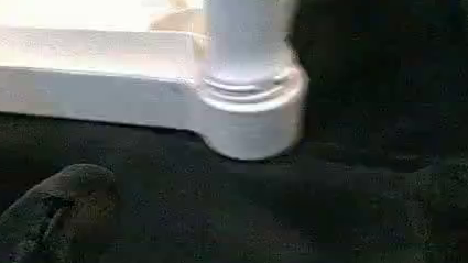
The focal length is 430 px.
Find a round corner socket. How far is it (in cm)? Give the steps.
Position in the image: (249, 125)
Opposite edges: (195, 127), (303, 107)
Size in the image = √((303 - 195)² + (127 - 107)²) = 110 px
Actual size ≈ 6.3 cm
Depth = focal length × actual size / size in the image = 430 × 6.3 / 110 = 24.6 cm
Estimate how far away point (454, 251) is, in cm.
8.0
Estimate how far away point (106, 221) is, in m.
0.089
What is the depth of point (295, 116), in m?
0.234
